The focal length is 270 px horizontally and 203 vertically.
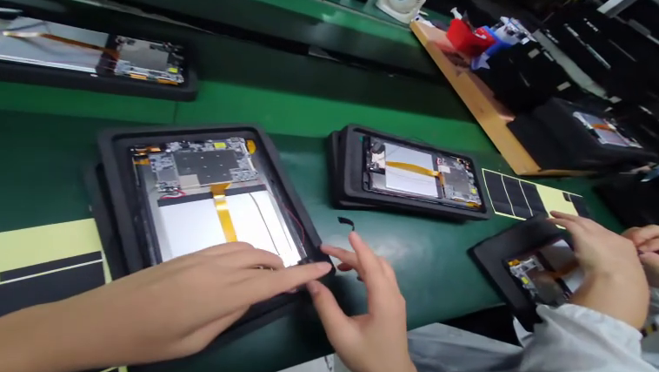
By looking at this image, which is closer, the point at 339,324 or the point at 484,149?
the point at 339,324

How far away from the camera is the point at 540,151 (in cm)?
51.5

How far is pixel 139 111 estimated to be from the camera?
33.2 centimetres

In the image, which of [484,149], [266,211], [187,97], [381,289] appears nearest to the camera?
[381,289]

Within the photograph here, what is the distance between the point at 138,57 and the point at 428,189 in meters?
0.458

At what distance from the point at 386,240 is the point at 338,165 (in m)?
0.148

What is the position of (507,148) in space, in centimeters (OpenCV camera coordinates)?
(40.4, -11.2, 58.4)

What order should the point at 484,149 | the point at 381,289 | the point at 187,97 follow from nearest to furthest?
the point at 381,289 < the point at 187,97 < the point at 484,149

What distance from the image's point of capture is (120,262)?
22.4cm

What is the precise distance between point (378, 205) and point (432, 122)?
1.145ft

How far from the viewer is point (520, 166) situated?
0.562 meters

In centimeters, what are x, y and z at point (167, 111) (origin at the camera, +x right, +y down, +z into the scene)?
(-20.5, -12.5, 35.2)

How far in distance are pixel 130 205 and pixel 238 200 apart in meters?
0.088

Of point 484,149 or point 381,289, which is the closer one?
point 381,289

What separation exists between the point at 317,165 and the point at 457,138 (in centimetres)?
35.5

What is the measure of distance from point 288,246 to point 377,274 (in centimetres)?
9.8

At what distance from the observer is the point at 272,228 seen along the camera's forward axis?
0.275m

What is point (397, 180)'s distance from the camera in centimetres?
37.0

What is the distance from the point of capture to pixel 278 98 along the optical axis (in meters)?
0.428

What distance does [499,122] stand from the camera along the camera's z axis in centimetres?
59.3

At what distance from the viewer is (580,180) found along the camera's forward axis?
69.4 cm

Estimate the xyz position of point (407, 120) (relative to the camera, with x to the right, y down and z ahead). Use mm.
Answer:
(163, -176, 542)

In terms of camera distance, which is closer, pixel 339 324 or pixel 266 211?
pixel 339 324
